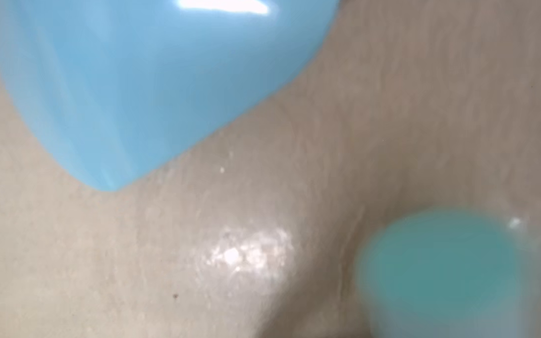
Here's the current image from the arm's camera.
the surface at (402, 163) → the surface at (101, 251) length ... 8.5 centimeters.
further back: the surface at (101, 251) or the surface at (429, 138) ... The surface at (101, 251).
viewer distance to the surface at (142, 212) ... 8.9 centimeters.
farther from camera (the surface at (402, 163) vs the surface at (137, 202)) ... The surface at (137, 202).
